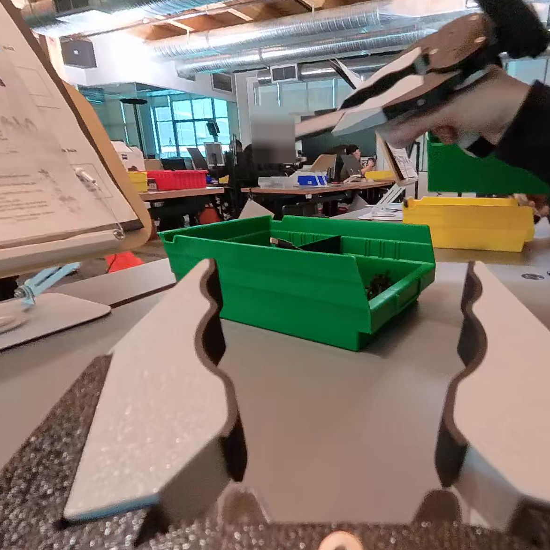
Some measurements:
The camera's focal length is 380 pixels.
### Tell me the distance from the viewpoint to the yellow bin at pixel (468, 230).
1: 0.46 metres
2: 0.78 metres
2

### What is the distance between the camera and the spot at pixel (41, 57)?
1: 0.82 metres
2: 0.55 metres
2

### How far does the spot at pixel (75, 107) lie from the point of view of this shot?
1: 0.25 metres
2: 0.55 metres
2

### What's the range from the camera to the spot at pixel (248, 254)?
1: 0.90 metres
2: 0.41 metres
2

